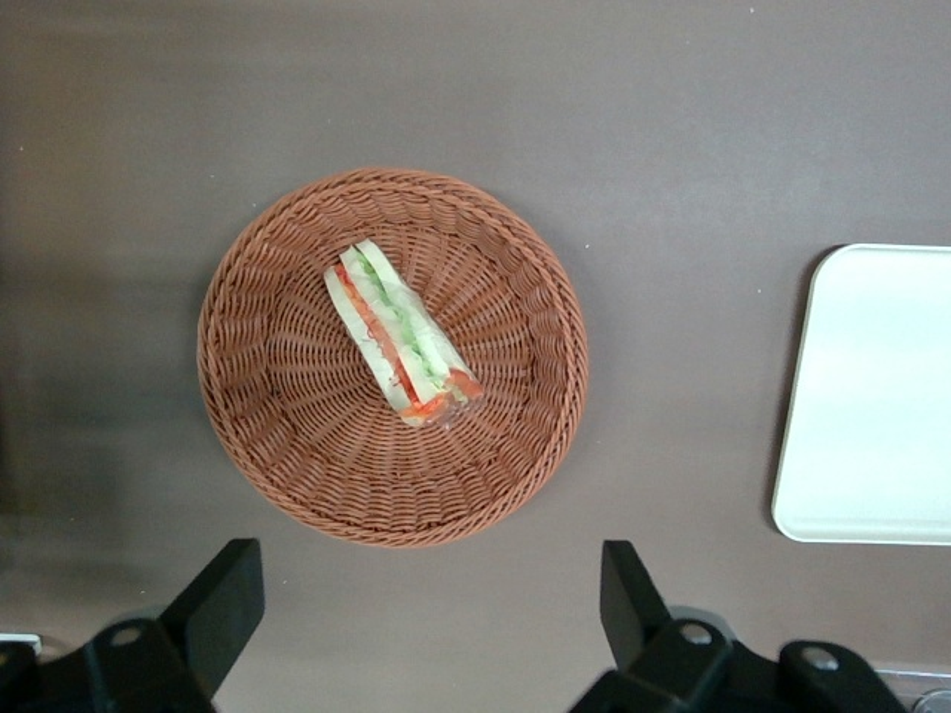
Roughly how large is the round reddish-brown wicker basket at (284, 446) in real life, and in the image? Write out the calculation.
Physical size ≈ 28.9 cm
Edges: (198, 357), (586, 357)
Size in the image = 586 − 198 = 388 px
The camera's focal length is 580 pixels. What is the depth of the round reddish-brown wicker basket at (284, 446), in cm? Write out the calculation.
Distance from the camera = focal length × physical size ÷ size in the image = 580 × 28.9 ÷ 388 = 43.2 cm
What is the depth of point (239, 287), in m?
0.426
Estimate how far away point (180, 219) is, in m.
0.457
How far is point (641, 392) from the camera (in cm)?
49.5
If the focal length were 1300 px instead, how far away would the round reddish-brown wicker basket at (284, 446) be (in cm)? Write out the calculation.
Distance from the camera = focal length × physical size ÷ size in the image = 1300 × 28.9 ÷ 388 = 96.8 cm
